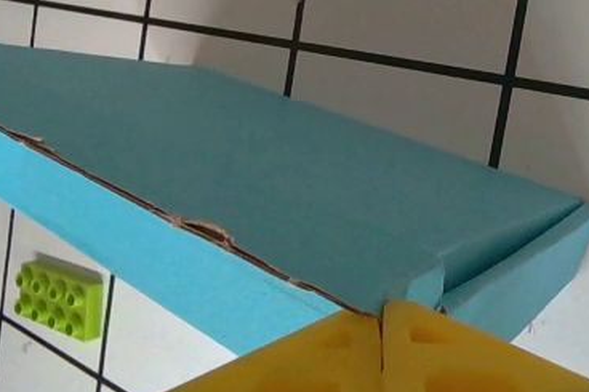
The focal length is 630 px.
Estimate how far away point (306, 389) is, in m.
0.071
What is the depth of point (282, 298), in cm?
10.9
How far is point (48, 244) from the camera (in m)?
0.373
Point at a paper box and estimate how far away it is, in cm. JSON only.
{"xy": [223, 167], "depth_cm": 14.2}
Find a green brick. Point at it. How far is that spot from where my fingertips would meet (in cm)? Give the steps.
Where the fingertips would meet: at (380, 340), depth ≈ 9.3 cm
Green brick: at (60, 295), depth ≈ 34.9 cm
Ahead = object depth − fingertip depth = 34.9 − 9.3 = 25.6 cm
Right of the fingertips ≈ -17.2 cm
Down from the fingertips ≈ 7.0 cm
Total distance = √(ahead² + right² + down²) = √(25.6² + (-17.2)² + 7.0²) = 31.6 cm
